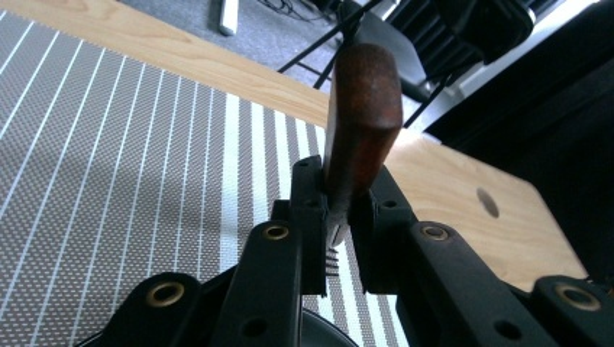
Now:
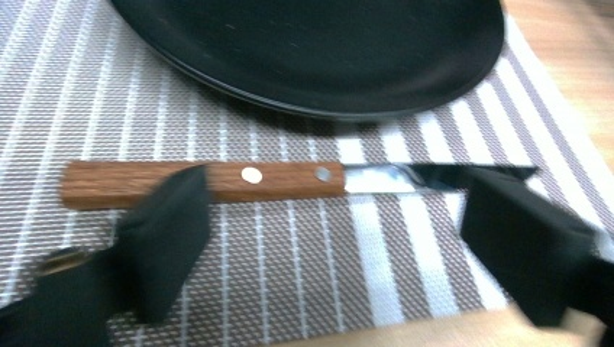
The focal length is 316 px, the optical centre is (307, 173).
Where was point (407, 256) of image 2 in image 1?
out of view
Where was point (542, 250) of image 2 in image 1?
on the gripper
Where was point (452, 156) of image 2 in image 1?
out of view
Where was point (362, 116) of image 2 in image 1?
out of view
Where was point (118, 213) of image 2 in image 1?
out of view
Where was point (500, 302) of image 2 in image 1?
out of view
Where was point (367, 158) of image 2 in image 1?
out of view
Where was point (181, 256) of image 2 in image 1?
on the gripper
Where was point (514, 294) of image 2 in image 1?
on the gripper
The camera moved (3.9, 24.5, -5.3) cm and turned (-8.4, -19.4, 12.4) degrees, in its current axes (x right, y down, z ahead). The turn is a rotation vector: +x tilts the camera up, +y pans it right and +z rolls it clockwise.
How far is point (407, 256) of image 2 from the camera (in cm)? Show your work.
In image 1: out of view, so can't triangulate
Estimated depth ~ 12.4 cm
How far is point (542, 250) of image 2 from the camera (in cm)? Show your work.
In image 1: it moves with the camera, so can't triangulate
Estimated depth ~ 6.4 cm
